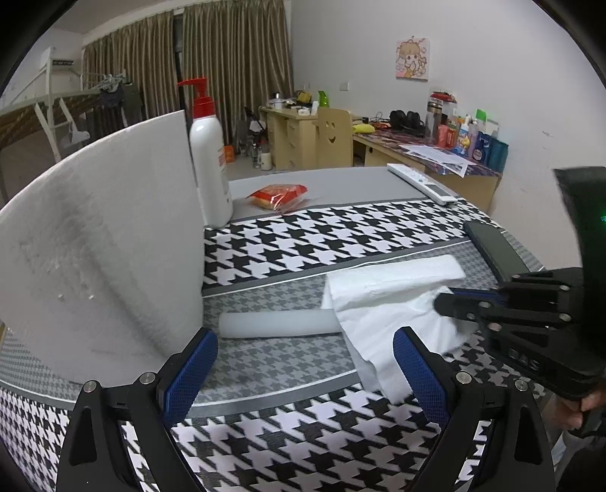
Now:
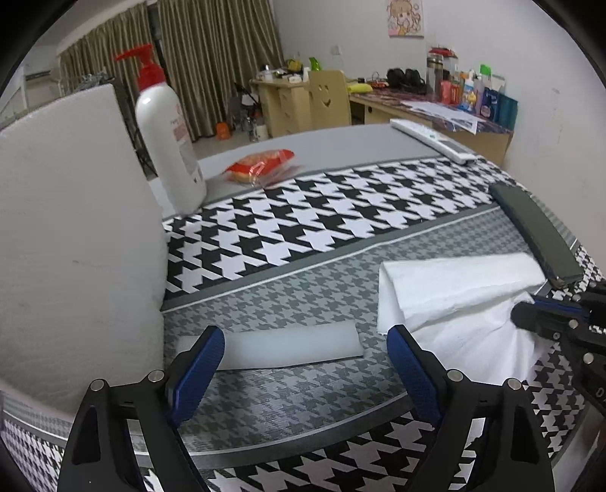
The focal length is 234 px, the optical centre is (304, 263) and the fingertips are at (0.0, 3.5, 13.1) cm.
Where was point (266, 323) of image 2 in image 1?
[286, 308]
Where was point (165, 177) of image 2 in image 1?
[205, 195]
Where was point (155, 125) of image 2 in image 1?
[205, 151]
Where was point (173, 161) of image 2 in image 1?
[215, 183]
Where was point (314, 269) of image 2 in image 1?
[321, 276]
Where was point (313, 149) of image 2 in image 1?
[321, 186]
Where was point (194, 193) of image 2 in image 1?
[225, 211]
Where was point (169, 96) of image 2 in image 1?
[218, 127]
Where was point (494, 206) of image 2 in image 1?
[465, 240]
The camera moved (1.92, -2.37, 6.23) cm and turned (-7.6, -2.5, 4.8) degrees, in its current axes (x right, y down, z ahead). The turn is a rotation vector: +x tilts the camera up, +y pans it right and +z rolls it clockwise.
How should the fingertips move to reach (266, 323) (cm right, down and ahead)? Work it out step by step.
Match in image 1: (286, 308)
Lens distortion: small
With the camera's turn undone = (286, 308) rotated by (7.6, 2.5, -4.8) degrees = (299, 277)
Disparity in y = 277 - 323 = -46 px
Pixels from centre = 277 - 263 = 14 px
Depth = (focal length * move down - pixels from centre * move ahead) / disparity = (234 * (-2.37) - 14 * 6.23) / (-46) = (-554.58 - 87.22) / (-46) = -641.8 / (-46) = 14.0 cm
Right of the camera: about -2.4 cm
Down from the camera: about 3.7 cm
Offset = (right, down, depth) - fingertips = (-2.4, 3.7, 14.0) - (0.0, 3.5, 13.1) = (-2.4, 0.2, 0.9) cm
Would the fingertips close on that exact spot? maybe
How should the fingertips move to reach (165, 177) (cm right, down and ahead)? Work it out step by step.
Match in image 1: (205, 195)
Lens distortion: too large to triangulate
Depth by eye: about 18.6 cm
Right of the camera: about -13.5 cm
Down from the camera: about -8.3 cm
Offset = (right, down, depth) - fingertips = (-13.5, -8.3, 18.6) - (0.0, 3.5, 13.1) = (-13.5, -11.8, 5.5) cm
Would the fingertips close on that exact spot? no
